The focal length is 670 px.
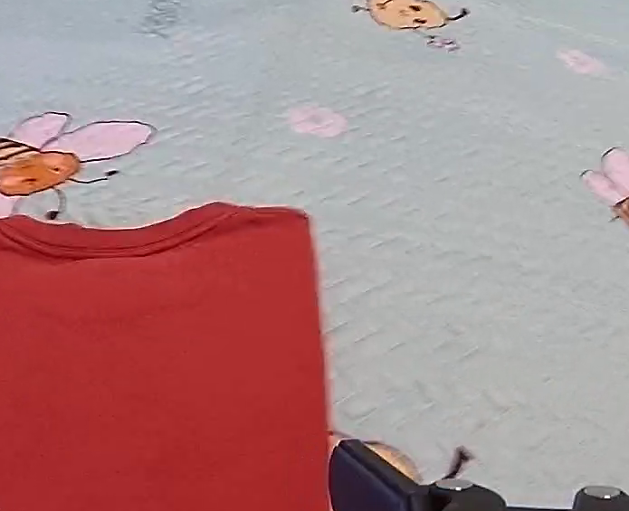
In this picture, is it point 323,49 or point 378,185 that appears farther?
point 323,49

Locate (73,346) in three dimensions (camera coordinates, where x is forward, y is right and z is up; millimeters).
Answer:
(358, -134, -51)

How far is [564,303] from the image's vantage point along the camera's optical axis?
0.44m

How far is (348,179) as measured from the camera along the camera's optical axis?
0.51 meters

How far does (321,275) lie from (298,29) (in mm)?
346

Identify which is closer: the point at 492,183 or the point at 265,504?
the point at 265,504

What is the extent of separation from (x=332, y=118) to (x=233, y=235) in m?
0.19

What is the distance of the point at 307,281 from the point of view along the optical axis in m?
0.40

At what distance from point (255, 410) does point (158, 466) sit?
5.7cm

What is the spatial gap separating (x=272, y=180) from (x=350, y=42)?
0.24 meters

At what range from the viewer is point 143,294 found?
0.39 m

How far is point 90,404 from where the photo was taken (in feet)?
1.09

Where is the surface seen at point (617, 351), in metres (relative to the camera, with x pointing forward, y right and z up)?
(0.413, 0.204, -0.059)

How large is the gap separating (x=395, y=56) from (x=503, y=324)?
33.4 centimetres

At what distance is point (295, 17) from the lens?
2.285ft

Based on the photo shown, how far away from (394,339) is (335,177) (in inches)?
6.04

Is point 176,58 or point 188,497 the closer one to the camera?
point 188,497

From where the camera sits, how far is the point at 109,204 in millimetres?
465

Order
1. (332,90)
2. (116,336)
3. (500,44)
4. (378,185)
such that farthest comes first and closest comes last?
(500,44)
(332,90)
(378,185)
(116,336)

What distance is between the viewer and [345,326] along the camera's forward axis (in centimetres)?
40.6

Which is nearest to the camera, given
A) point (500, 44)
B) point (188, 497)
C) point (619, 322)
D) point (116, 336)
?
point (188, 497)

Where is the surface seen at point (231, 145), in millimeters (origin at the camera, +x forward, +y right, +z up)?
(525, -64, 87)

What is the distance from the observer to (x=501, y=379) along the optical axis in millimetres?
388
